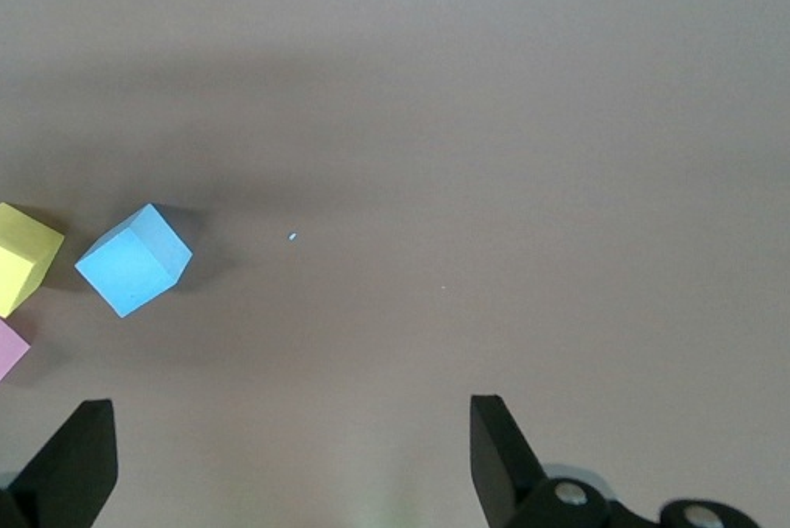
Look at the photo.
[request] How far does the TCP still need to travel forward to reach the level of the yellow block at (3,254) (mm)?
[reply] 322 millimeters
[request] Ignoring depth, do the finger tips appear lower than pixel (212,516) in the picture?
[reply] no
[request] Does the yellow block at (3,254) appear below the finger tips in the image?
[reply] no
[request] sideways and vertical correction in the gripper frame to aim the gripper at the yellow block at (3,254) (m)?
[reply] left: 0.253 meters and down: 0.032 meters
